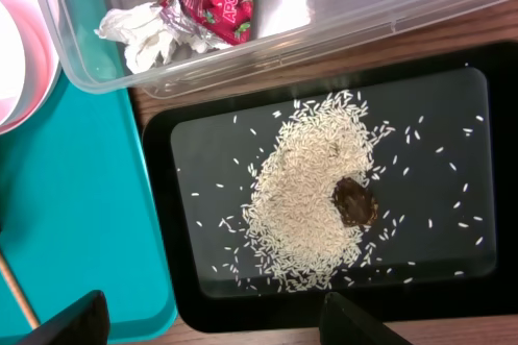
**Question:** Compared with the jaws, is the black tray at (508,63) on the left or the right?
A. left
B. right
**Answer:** B

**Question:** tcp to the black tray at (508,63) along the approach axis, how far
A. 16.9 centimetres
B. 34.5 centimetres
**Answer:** A

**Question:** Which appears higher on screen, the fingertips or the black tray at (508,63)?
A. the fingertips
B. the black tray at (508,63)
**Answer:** B

